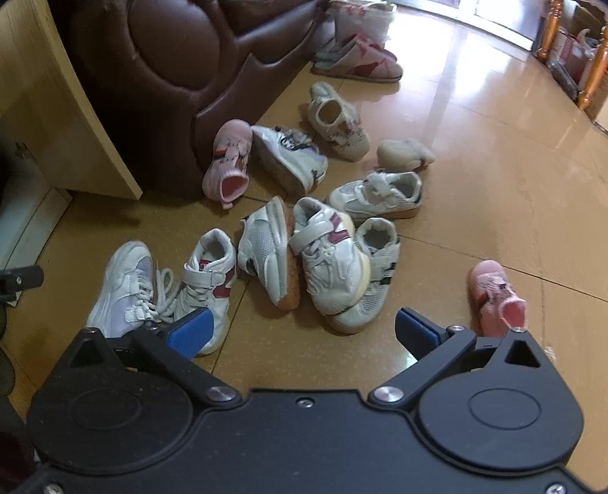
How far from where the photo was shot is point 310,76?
0.69 meters

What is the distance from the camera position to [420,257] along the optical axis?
41.5cm

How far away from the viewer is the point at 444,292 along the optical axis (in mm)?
384

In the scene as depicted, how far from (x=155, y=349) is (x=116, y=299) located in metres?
0.32

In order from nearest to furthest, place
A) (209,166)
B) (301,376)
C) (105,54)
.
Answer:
(105,54) → (301,376) → (209,166)

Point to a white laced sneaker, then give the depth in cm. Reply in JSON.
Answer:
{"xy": [123, 285], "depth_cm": 31.9}

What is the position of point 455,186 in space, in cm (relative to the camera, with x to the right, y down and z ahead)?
(29.1, -11.9, 48.7)

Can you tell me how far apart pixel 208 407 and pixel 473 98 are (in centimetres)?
95.4

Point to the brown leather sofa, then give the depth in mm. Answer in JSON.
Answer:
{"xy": [182, 76], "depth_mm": 306}

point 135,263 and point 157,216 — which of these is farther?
point 157,216

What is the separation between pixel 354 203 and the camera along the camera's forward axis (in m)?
0.42

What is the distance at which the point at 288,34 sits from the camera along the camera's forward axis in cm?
53.5

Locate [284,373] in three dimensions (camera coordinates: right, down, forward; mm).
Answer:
(-27, 160, 332)

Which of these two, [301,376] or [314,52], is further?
[314,52]

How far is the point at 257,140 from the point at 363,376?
39.3 cm

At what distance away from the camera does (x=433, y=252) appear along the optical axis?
417 mm

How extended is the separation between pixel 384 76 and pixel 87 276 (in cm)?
84.5

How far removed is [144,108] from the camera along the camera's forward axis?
11.56 inches

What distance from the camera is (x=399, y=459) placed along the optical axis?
0.124ft
